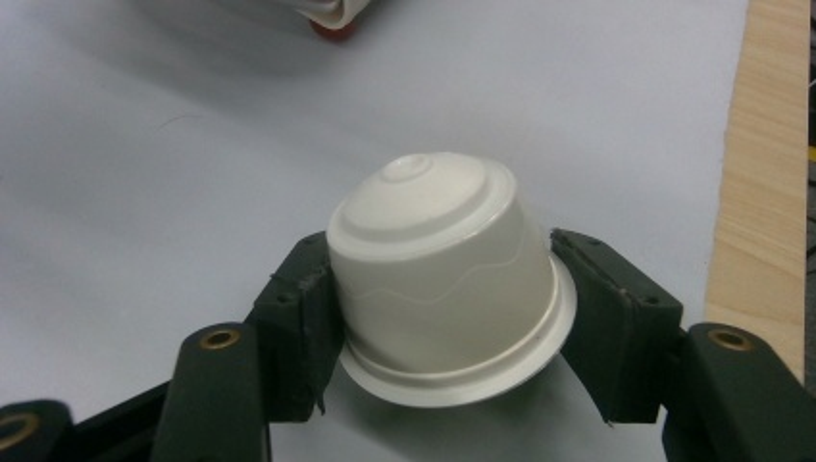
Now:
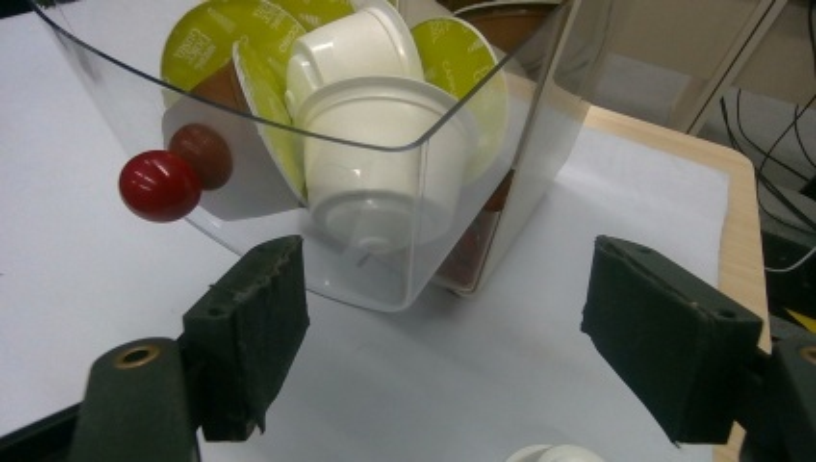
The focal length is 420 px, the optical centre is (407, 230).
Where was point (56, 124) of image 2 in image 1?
out of view
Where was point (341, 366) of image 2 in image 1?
[135, 152]
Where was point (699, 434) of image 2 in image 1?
on the gripper
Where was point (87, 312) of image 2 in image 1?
out of view
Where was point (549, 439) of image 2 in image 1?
hidden
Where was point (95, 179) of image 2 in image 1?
out of view
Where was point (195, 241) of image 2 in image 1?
out of view
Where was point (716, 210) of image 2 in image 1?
out of view
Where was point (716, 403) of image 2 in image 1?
on the gripper
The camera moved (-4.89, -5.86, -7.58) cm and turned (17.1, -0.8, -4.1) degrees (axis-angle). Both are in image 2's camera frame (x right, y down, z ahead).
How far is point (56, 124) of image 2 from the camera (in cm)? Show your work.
In image 1: out of view, so can't triangulate
Depth by eye ≈ 32.7 cm
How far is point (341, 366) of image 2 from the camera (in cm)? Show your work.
In image 1: (135, 152)
Lens distortion: small
Corrected for the turn = (135, 152) rotated by (-17.1, 0.8, 4.1) degrees = (149, 260)
Shift in x = 149 - 341 = -192 px
Pixels from centre = 149 - 407 = -258 px
Depth = (focal length * move right - pixels from centre * move ahead) / shift = (420 * (-4.89) - (-258) * (-7.58)) / (-192) = (-2053.8 - 1955.64) / (-192) = -4009.44 / (-192) = 20.9 cm
